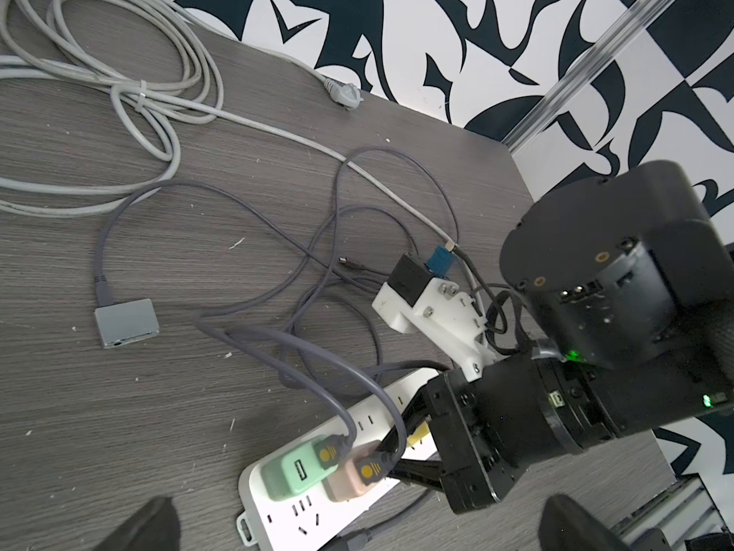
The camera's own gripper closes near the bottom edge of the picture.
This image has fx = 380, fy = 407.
Prompt: Suppose you drive the end effector forward by 9.3 cm. Would you still come up short of the grey box seen at x=129, y=319? Answer yes or no.
Response: Yes

Prompt: lateral/vertical alignment correction for the white power strip
Reply in plain English.
Response: Roughly 4.4 cm left and 16.9 cm down.

Prompt: What's the horizontal offset of the green charger cube from the tool tip in this view? Reply in plain English.
Response: Roughly 3.9 cm left for the green charger cube.

